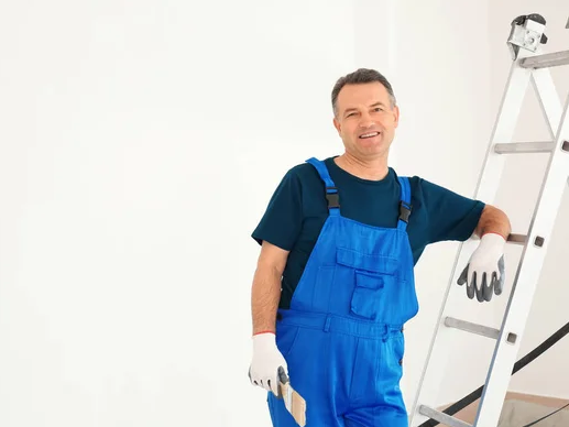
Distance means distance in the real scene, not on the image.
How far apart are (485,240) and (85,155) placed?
146cm

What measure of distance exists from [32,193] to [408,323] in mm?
2303

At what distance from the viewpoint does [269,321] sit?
2.24 meters

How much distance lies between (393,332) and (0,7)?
1.69 meters

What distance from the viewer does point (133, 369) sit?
3.10m

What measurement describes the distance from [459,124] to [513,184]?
0.47m

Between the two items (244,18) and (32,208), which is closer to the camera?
(32,208)

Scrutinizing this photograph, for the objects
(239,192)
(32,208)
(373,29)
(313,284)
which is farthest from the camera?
(373,29)

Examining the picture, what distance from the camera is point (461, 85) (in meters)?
4.69

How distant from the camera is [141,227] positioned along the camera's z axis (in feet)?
10.3

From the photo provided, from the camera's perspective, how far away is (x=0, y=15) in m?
2.73

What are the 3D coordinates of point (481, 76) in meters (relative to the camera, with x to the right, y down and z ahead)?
(1.16, -0.81, 4.81)

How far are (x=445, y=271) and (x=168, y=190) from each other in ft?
6.65

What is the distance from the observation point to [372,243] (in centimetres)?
233

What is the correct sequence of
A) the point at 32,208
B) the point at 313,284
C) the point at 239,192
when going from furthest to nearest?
the point at 239,192, the point at 32,208, the point at 313,284

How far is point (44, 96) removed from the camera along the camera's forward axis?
9.33 feet

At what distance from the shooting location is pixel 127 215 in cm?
310

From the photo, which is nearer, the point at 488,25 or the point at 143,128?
the point at 143,128

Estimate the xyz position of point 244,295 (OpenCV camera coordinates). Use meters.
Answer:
(-0.17, 0.36, 3.51)

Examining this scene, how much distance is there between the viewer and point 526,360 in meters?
3.18

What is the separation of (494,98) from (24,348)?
3191mm

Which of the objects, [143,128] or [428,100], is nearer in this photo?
[143,128]

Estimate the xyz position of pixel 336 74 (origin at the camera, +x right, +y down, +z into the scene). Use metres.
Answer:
(0.25, -0.67, 3.90)
